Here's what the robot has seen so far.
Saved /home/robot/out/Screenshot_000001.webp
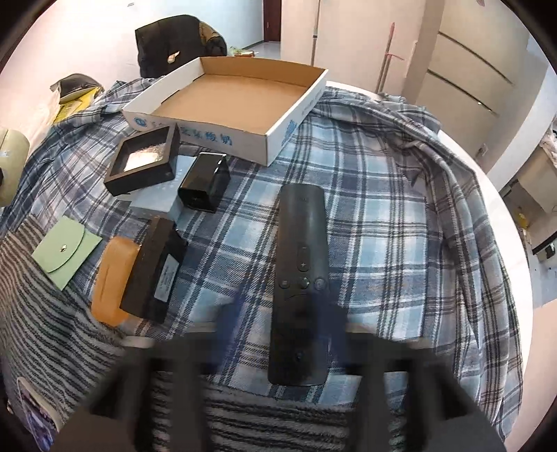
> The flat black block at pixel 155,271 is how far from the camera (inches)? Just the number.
4.6
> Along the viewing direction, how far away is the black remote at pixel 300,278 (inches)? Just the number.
5.1
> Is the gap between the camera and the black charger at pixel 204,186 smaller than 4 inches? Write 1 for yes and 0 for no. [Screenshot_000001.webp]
0
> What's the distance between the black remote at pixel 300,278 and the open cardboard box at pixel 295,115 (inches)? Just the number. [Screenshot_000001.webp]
6.3
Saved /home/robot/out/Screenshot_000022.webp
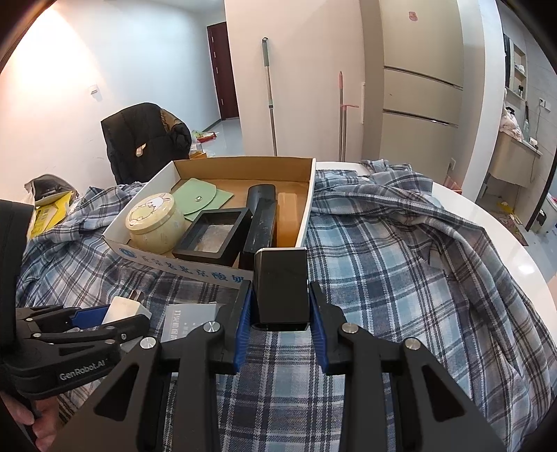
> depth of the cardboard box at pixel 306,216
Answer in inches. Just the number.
7.6
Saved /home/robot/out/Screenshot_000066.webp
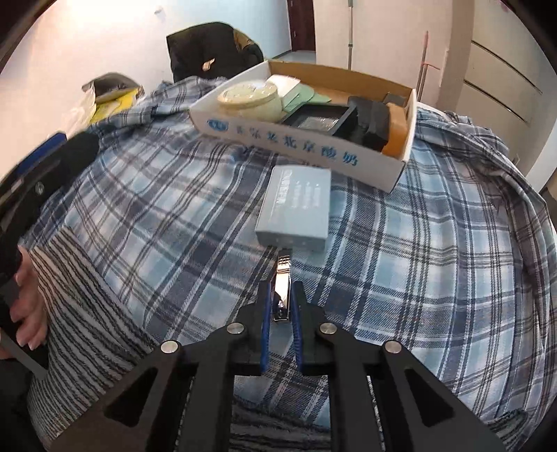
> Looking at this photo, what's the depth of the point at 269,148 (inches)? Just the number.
8.1
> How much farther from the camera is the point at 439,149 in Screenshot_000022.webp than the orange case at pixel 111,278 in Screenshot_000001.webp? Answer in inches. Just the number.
33.4
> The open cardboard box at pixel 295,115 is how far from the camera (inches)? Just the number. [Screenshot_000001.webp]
7.6
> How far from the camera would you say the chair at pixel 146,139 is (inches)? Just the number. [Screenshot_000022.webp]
44.6
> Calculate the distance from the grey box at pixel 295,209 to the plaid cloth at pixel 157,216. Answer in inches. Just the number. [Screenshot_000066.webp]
5.2
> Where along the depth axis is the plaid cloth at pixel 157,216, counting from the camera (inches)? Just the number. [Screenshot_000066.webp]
7.1
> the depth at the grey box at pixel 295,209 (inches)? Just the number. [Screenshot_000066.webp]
5.6
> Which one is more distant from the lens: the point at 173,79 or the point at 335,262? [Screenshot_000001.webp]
point at 173,79
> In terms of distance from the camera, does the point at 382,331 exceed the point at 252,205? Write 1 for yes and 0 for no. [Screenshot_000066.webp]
0
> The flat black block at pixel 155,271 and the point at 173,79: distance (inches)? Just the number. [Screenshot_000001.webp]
12.9
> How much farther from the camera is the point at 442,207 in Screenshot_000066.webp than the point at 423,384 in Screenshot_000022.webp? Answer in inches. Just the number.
4.5
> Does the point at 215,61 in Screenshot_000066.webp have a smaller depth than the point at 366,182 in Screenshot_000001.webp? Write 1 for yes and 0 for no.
0
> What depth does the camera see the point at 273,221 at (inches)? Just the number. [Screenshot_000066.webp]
5.5
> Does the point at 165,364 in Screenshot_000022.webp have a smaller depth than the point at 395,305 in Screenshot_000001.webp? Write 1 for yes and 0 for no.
1
